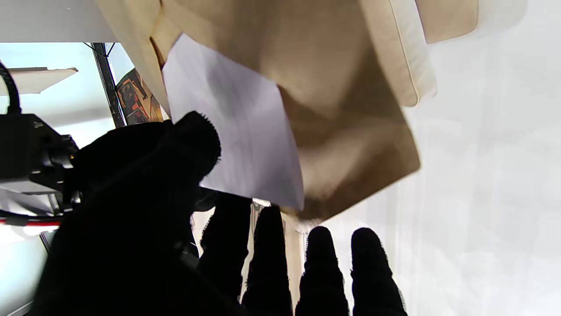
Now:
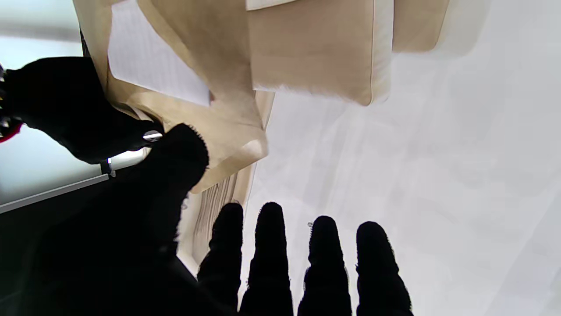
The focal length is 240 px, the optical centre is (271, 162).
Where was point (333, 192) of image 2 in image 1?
[399, 206]
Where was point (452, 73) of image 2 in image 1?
[507, 48]
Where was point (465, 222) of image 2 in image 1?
out of view
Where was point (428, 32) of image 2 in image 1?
[464, 14]
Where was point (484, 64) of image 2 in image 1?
[545, 28]
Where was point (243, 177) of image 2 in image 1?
hidden
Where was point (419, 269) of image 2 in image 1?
[534, 275]
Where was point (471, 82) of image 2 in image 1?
[535, 51]
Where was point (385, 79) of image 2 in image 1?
[428, 73]
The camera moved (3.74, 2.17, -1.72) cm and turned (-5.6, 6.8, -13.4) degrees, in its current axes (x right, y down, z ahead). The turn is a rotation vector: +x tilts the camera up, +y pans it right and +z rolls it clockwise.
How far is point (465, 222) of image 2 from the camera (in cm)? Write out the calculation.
In image 1: out of view, so can't triangulate
Estimated depth: about 36.8 cm
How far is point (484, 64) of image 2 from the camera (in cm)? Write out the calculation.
In image 1: (545, 28)
Lens distortion: too large to triangulate
Estimated depth: about 32.7 cm
